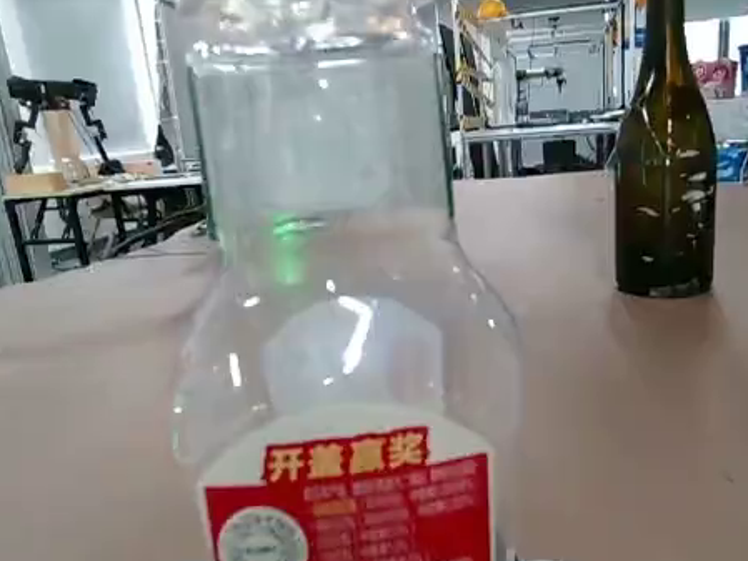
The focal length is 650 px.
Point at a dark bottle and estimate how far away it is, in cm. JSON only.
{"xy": [665, 143], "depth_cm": 54.3}
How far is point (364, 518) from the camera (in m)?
0.10
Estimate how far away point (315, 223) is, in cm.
10.7
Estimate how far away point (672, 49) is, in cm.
53.4
